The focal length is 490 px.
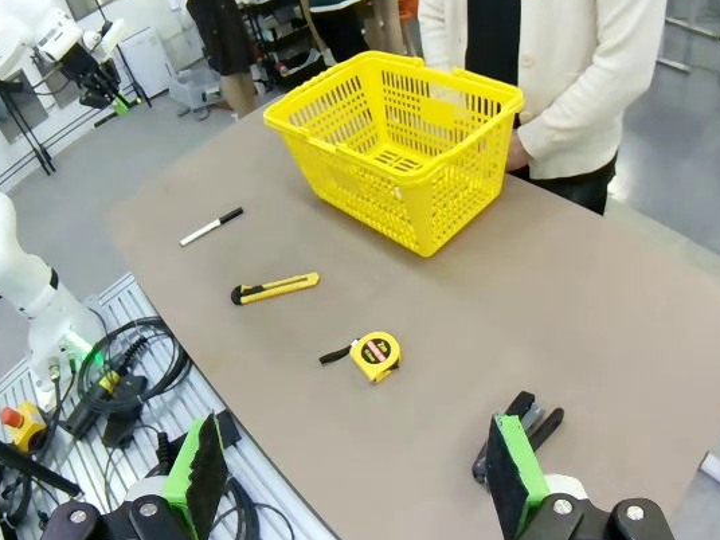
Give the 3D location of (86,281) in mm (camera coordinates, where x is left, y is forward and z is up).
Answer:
(1474, 2343, -60)

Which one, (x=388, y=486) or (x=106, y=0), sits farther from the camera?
(x=106, y=0)

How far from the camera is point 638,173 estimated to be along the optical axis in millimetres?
2036

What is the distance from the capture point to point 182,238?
901 millimetres

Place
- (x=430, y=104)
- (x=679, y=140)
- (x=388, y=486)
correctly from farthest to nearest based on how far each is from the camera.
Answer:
(x=679, y=140) → (x=430, y=104) → (x=388, y=486)

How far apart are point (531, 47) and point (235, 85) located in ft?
7.590

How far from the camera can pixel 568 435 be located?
501 mm

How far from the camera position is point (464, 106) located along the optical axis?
2.426 feet

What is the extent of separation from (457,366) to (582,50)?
1.744ft

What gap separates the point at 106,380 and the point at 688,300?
1.007m

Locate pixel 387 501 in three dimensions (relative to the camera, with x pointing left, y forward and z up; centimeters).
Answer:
(-3.2, 49.9, -25.8)

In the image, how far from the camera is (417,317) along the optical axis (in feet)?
2.164

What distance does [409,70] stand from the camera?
0.783m

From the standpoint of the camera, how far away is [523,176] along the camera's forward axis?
901 millimetres

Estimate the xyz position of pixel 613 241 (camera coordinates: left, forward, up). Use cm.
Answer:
(-38.2, 66.7, 4.4)

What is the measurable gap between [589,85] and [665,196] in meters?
1.634

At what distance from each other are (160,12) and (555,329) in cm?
422.5

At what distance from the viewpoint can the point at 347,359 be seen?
2.100 ft

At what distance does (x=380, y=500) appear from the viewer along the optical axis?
502 millimetres

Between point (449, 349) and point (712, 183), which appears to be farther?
point (712, 183)

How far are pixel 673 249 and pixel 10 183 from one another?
4.640 meters

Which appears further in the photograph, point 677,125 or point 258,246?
point 677,125

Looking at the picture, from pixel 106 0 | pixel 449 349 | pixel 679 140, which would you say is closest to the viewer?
pixel 449 349
